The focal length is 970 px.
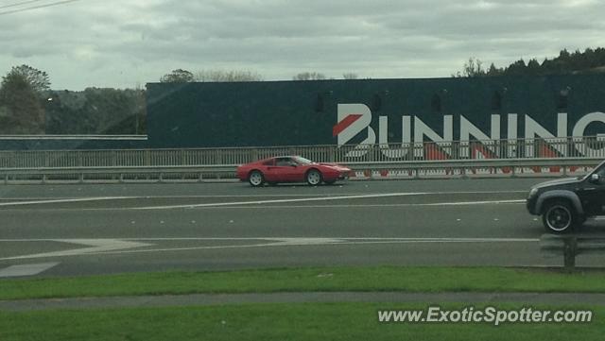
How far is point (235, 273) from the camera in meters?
15.0

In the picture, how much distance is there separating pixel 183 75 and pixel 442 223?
54.8 meters

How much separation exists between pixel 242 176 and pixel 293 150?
18.1 ft

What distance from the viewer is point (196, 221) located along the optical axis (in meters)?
23.8

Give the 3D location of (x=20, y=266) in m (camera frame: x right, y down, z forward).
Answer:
(-5.00, 1.71, 17.25)

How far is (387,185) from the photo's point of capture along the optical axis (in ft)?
112

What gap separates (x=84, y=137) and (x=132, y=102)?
7948 mm

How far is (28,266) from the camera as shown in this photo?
1720 cm

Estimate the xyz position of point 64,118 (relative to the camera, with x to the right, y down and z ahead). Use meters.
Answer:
(-14.54, -3.18, 59.56)

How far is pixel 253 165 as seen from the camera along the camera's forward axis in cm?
3631

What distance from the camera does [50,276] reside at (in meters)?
15.8

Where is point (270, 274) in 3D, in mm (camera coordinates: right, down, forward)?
(-476, 1562, 14633)

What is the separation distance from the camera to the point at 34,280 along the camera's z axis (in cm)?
1516

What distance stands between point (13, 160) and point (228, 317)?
34.4m

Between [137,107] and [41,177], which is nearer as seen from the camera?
[41,177]

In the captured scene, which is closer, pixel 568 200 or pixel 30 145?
pixel 568 200

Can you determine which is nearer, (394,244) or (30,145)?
(394,244)

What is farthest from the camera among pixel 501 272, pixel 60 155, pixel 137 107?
pixel 137 107

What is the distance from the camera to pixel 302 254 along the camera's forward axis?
17.6 metres

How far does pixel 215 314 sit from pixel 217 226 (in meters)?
11.9

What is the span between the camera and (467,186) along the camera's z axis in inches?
1271

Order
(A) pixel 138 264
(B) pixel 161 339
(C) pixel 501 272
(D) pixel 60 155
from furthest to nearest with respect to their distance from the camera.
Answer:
(D) pixel 60 155 → (A) pixel 138 264 → (C) pixel 501 272 → (B) pixel 161 339

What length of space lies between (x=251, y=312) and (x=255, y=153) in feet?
99.5
